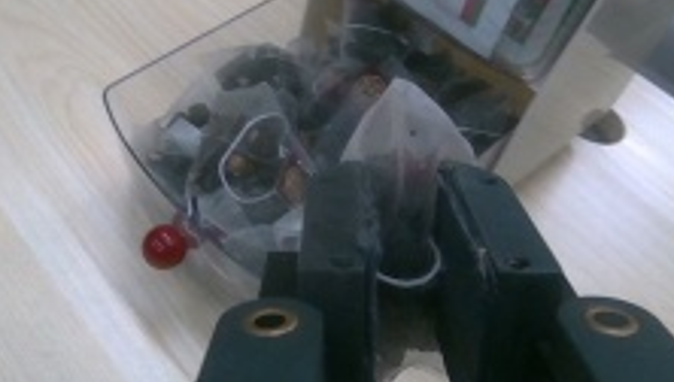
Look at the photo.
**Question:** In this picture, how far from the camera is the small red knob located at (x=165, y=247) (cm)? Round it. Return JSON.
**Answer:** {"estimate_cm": 25}

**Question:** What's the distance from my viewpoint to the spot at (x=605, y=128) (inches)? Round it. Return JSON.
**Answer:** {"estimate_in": 17}

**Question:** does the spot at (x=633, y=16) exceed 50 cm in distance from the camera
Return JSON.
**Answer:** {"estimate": false}

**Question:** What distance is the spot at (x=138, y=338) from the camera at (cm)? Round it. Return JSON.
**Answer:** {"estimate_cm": 26}

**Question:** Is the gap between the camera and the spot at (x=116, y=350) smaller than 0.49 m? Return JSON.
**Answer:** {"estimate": true}

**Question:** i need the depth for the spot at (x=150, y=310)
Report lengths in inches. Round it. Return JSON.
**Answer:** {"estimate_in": 11}

